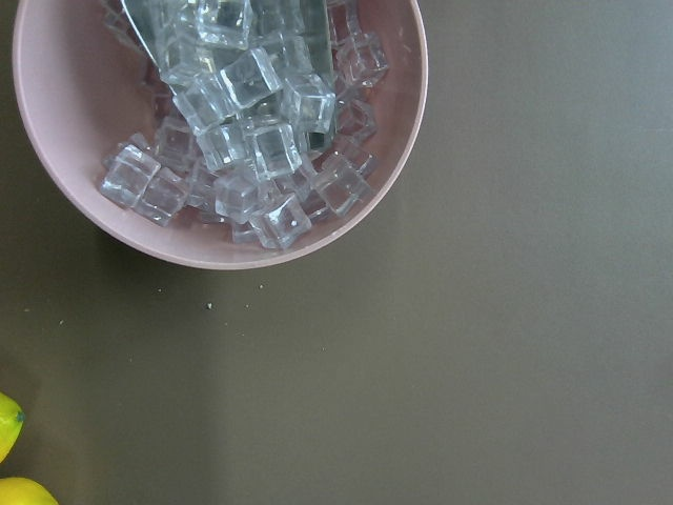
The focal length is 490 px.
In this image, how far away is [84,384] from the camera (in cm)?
33.1

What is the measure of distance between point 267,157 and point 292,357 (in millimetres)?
154

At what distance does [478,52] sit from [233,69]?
7.55 inches

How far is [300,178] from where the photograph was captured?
0.265 meters

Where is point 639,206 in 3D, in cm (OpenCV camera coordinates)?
(22.4, -3.3, 36.0)

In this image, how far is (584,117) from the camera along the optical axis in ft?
1.161

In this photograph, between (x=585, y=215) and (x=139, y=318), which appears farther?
(x=585, y=215)

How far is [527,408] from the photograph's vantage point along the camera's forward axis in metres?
0.358

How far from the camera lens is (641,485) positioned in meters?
0.368

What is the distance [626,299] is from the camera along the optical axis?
36.1 cm

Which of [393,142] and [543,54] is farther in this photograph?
[543,54]

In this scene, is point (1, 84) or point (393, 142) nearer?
point (393, 142)

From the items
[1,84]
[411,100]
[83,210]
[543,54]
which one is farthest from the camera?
[543,54]

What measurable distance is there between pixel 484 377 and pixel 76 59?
1.080 ft

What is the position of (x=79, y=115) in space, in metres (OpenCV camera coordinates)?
(-0.141, -0.074, 0.265)

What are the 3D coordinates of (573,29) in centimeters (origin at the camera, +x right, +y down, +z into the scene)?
(17.1, -16.0, 35.1)

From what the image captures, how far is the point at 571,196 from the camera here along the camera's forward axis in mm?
355

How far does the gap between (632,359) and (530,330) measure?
83mm

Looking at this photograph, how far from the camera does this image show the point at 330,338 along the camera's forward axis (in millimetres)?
344

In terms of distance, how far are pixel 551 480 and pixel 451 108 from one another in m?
0.283

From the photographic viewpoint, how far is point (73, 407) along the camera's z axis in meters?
0.330

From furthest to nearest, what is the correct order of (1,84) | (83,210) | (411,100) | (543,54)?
(543,54), (1,84), (411,100), (83,210)

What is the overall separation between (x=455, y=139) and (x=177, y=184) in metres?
0.193
